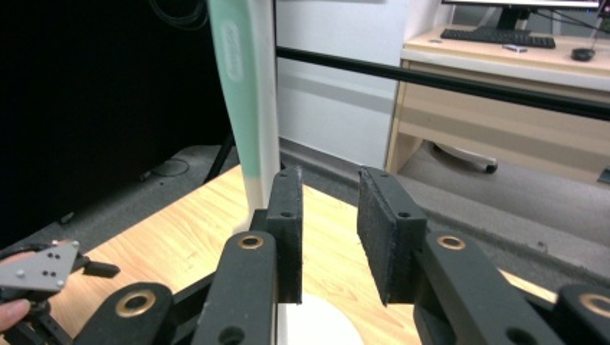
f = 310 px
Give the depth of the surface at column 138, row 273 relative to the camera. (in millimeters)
499 millimeters

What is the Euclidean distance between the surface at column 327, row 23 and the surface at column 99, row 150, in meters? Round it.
1.20 meters

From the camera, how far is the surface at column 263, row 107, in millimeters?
132 millimeters

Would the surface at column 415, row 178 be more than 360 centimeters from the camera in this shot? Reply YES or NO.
NO

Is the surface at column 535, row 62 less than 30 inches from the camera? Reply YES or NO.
NO

